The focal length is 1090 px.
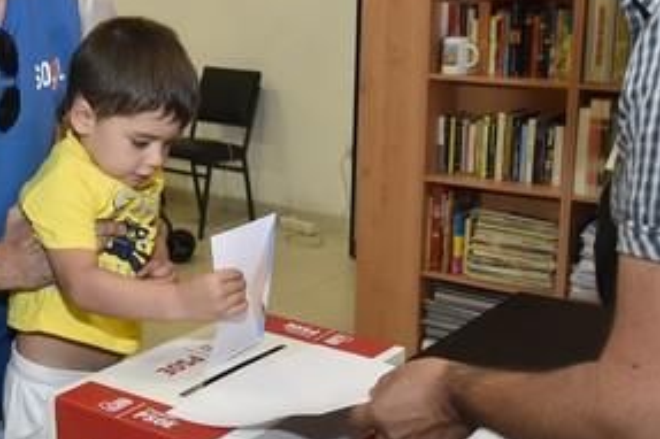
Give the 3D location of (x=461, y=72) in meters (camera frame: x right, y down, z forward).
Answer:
(0.46, -0.52, 3.94)

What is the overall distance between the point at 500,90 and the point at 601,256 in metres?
2.08

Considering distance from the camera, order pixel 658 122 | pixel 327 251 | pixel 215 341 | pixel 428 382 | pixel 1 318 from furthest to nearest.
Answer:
pixel 327 251, pixel 1 318, pixel 215 341, pixel 428 382, pixel 658 122

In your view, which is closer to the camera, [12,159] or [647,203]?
[647,203]

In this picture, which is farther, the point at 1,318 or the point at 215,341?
the point at 1,318

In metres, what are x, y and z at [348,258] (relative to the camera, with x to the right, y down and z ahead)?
(0.09, 0.20, 5.54)

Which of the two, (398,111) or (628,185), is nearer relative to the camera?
(628,185)

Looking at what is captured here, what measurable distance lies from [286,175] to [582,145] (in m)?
2.65

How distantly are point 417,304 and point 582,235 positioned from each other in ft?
2.13

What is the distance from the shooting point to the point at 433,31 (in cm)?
393

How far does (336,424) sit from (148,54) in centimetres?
59

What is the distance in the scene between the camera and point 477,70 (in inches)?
156

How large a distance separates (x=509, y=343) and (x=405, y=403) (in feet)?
3.04

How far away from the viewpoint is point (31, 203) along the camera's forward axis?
4.80 ft

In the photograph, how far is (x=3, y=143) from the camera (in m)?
1.50

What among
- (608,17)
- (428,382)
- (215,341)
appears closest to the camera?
(428,382)

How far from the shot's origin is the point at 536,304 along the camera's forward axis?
7.29 feet

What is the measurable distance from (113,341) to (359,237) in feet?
8.77

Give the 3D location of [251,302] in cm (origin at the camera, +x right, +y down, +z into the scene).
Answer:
(-9, 10, 131)

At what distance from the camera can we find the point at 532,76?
12.7 feet

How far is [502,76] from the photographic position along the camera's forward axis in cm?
391

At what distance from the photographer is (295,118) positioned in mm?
6118

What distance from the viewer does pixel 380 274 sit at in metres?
4.19
